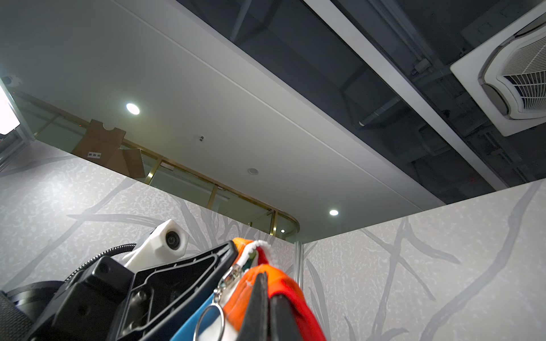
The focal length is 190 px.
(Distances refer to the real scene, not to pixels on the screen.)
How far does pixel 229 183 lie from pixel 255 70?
5.033 ft

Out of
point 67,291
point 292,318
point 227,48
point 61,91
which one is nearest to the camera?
point 292,318

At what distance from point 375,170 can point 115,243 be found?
2.23 m

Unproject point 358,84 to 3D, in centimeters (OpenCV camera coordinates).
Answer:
(110.3, -97.9, 228.9)

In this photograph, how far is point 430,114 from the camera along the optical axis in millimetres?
1464

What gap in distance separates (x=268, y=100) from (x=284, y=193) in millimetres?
1360

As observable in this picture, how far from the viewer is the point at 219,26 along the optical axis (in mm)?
1472

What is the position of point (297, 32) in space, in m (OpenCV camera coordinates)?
(0.321, -1.359, 1.995)

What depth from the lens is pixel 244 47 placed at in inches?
61.30

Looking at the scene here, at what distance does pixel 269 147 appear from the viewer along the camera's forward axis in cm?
202.9

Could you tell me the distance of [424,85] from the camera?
5.470 feet

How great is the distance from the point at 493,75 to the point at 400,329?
67.66 inches

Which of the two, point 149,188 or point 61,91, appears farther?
point 61,91

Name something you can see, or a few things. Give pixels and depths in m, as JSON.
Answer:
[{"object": "jacket", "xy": [239, 297], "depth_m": 0.101}]

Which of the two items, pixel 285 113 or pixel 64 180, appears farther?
pixel 285 113

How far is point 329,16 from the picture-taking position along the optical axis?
1108 mm

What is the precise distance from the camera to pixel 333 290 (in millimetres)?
698

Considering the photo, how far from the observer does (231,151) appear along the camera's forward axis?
216.6 centimetres
